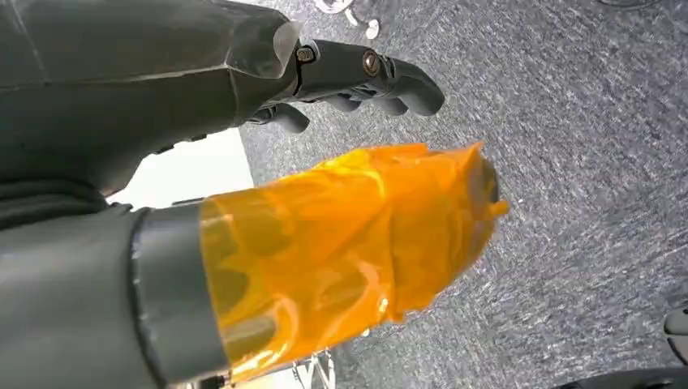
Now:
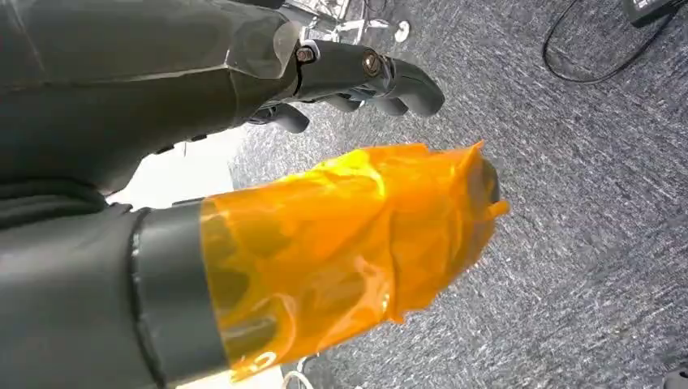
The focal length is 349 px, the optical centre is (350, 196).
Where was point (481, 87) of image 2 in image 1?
[508, 15]
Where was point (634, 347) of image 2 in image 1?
[640, 286]
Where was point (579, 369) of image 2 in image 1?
[581, 306]
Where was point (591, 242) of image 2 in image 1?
[609, 184]
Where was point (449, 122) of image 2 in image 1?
[469, 55]
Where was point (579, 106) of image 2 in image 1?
[617, 36]
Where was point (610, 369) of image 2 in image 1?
[612, 306]
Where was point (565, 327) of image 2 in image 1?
[572, 266]
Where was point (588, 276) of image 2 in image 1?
[602, 218]
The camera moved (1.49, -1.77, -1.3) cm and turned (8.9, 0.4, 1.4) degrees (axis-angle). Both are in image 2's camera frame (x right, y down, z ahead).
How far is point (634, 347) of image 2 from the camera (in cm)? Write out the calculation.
In image 1: (640, 286)
Lens distortion: small
Corrected for the turn = (640, 286) rotated by (-8.9, -0.4, -1.4) degrees = (654, 338)
Parallax in x = 654 - 634 = 20 px
Pixels from centre = 654 - 350 = 304 px
Depth = (focal length * move right - pixels from centre * move ahead) / parallax = (349 * 1.49 - 304 * (-1.3)) / 20 = (520.01 - (-395.2)) / 20 = 915.21 / 20 = 45.8 cm
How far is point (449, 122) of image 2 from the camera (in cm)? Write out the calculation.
In image 1: (469, 55)
Lens distortion: small
Corrected for the turn = (469, 55) rotated by (-8.9, -0.4, -1.4) degrees = (458, 112)
Parallax in y = 112 - 122 = -10 px
Pixels from centre = 112 - 196 = -84 px
Depth = (focal length * move down - pixels from centre * move ahead) / parallax = (349 * (-1.77) - (-84) * (-1.3)) / (-10) = (-617.73 - 109.2) / (-10) = -726.93 / (-10) = 72.7 cm
